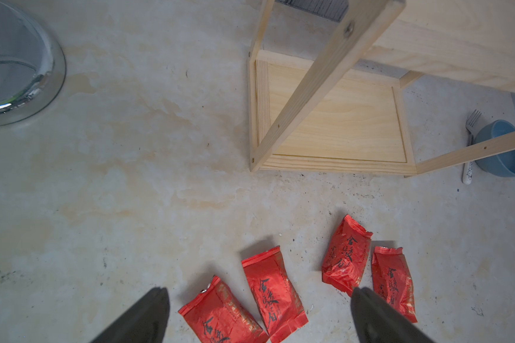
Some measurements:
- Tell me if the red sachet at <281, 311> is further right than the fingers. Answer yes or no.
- Yes.
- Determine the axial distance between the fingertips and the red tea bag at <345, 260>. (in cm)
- About 13.4 cm.
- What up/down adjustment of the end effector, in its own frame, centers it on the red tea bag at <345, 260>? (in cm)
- Down: 12.5 cm.
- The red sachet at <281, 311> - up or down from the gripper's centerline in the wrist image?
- Down.
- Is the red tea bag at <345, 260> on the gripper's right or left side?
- Right.
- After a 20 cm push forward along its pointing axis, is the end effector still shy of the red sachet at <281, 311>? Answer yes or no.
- No.
